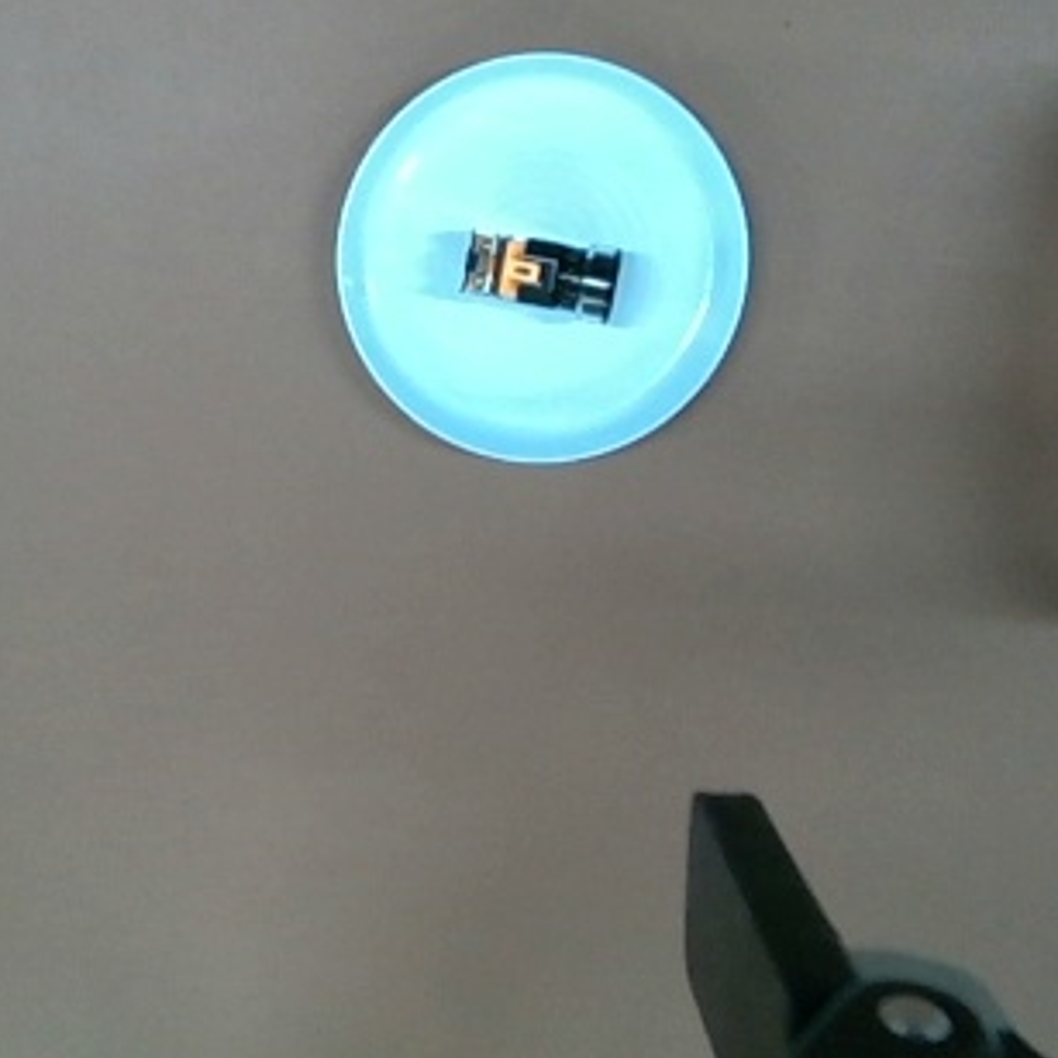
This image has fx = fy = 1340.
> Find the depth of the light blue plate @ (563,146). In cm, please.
61.3 cm or so.
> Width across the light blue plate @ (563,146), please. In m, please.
0.186 m or so.
